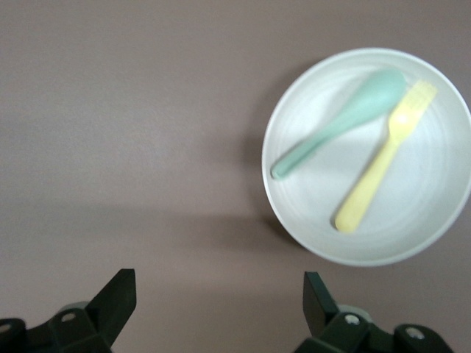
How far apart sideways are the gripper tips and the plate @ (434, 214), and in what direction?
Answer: Best guess: 20.5 centimeters right.
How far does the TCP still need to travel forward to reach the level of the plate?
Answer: Looks like 11.8 centimeters.
